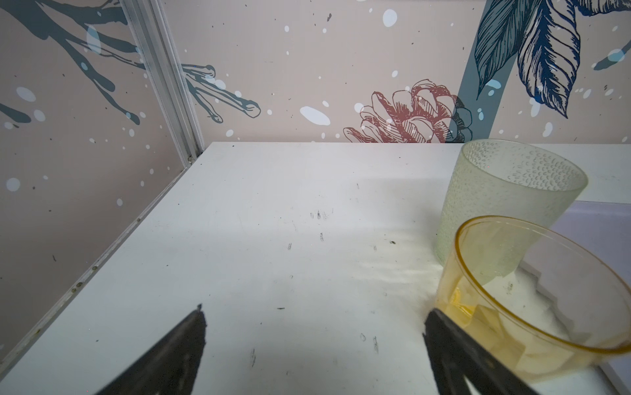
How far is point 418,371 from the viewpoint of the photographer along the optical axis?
0.167 meters

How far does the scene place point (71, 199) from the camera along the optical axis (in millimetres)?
275

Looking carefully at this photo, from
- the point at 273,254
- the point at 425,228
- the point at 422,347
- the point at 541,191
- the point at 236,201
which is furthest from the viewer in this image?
the point at 236,201

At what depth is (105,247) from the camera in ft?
1.037

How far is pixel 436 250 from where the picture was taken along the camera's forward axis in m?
0.246

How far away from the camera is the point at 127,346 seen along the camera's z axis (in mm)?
183

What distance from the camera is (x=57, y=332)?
0.191 m

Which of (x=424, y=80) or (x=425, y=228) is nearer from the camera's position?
(x=425, y=228)

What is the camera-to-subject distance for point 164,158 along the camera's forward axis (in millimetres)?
429

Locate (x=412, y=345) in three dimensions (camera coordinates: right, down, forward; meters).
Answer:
(0.080, 0.116, 0.180)

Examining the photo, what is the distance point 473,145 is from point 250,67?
0.386 meters

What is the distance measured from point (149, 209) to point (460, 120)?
616 mm

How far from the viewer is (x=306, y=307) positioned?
0.673ft

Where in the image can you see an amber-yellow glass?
[532, 308]

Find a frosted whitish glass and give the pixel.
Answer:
(505,198)

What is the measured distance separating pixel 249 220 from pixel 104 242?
217 mm

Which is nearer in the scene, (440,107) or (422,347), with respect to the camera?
(422,347)

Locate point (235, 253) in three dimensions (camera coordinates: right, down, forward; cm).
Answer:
(-9.0, 6.5, 25.3)

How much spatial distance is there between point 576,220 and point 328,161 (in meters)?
0.342
